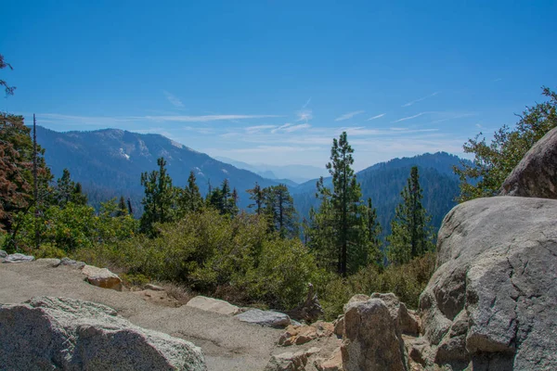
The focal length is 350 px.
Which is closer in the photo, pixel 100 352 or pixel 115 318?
pixel 100 352

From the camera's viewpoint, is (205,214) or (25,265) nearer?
(25,265)

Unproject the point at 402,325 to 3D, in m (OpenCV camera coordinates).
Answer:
(1.75, 1.98, 5.00)

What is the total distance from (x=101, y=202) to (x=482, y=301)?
21.4 metres

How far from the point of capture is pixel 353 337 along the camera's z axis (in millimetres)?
4066

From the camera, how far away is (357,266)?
29469 mm

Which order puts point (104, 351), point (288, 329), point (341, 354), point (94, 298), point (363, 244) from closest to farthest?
1. point (104, 351)
2. point (341, 354)
3. point (288, 329)
4. point (94, 298)
5. point (363, 244)

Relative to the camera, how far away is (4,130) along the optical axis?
45.6 feet

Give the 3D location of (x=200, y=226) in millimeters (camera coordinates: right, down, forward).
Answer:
(-2689, 1433, 12266)

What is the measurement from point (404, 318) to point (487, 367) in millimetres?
1808

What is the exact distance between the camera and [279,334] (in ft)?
21.7

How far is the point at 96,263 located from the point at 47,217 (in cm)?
703

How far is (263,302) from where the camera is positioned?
388 inches

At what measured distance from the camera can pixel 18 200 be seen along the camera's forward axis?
14.4 meters

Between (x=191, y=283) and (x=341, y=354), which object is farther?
(x=191, y=283)

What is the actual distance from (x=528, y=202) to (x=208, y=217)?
9.89 metres

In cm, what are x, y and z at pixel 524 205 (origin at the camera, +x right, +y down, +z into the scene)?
(326, 27, 470)

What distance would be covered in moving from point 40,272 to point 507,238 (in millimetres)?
10582

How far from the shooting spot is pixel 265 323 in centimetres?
713

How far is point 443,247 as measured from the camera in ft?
18.7

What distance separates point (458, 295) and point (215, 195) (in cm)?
4241

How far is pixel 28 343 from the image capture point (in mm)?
3273

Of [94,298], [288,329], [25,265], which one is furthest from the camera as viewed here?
[25,265]
